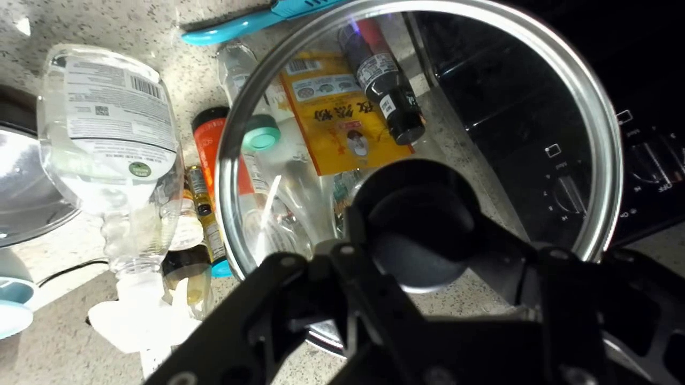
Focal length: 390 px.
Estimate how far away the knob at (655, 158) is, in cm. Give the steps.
Actual size ≈ 4.7 cm
Endpoints: (655, 137), (655, 183)
Size in the image = 183 − 137 = 46 px
Distance = focal length × actual size / size in the image = 390 × 4.7 / 46 = 39.8 cm
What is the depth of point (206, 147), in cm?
49.6
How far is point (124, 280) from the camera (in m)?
0.317
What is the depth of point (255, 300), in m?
0.099
